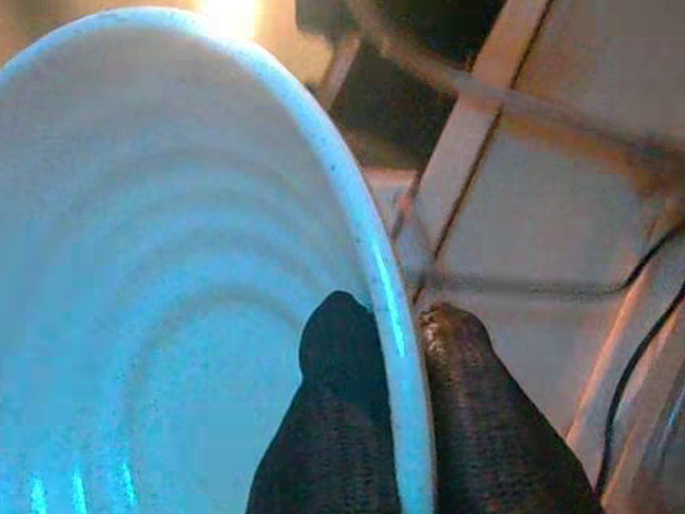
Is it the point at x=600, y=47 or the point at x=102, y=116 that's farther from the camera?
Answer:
point at x=600, y=47
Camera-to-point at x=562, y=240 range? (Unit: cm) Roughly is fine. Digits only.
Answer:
48
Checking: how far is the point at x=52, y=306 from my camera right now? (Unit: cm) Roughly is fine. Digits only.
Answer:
16
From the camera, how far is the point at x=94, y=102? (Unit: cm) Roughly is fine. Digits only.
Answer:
13
